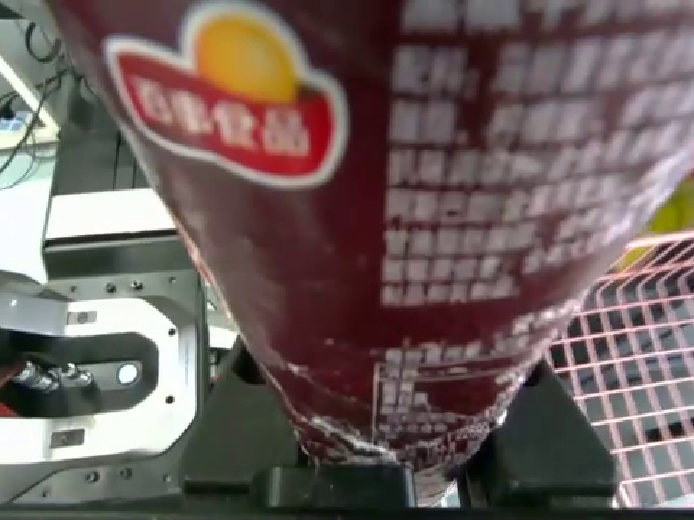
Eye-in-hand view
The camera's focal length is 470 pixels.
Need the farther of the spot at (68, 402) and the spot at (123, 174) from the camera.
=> the spot at (123, 174)
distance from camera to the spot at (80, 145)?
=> 45.8cm
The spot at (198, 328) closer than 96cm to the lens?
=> yes
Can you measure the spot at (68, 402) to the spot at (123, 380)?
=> 4.4cm
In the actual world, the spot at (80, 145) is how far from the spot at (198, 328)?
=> 22.5cm
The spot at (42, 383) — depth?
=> 36.9cm
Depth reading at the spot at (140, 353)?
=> 40.4cm
